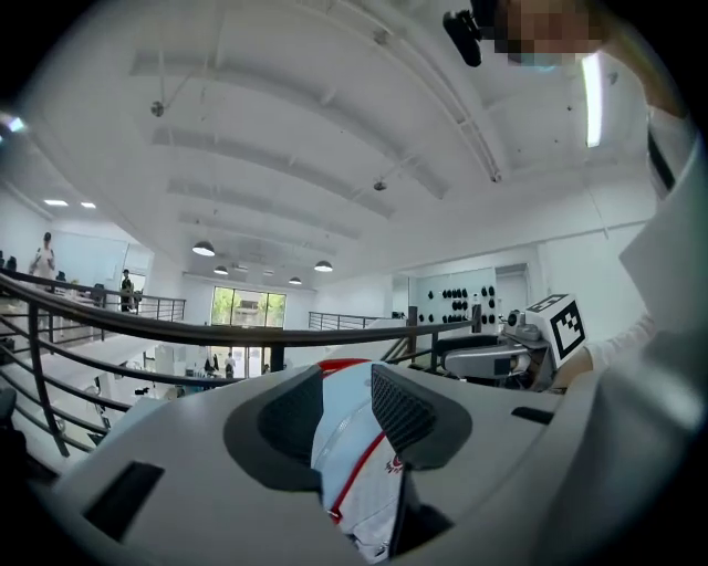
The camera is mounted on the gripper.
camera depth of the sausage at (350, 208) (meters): Sausage not found.
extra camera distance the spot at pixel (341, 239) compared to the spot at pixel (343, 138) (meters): 3.73
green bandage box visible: No.
